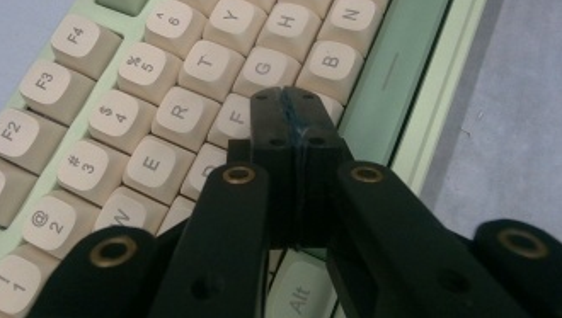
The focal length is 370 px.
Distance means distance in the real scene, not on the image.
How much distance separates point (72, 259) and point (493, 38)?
0.515 ft

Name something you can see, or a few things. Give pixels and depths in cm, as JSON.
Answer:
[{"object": "letter keys", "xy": [203, 63], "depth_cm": 11.9}]

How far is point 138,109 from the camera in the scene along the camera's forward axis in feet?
0.376

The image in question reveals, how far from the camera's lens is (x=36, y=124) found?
4.45 inches

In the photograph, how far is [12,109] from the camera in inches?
4.46

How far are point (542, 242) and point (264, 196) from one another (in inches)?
1.88

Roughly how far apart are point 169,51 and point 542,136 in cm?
13.2

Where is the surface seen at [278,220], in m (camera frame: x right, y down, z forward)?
(-0.001, 0.014, 0.088)

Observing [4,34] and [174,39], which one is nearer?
[174,39]

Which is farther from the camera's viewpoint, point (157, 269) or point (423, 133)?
point (423, 133)

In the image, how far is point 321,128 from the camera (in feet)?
0.291

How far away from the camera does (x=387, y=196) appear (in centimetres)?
7.3

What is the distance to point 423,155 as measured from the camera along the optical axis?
0.376 feet

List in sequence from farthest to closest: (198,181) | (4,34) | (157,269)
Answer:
(4,34), (198,181), (157,269)

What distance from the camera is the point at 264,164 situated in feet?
0.273

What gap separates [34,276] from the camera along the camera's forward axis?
0.336ft

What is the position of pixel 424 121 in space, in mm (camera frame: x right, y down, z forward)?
(44, -12, 116)
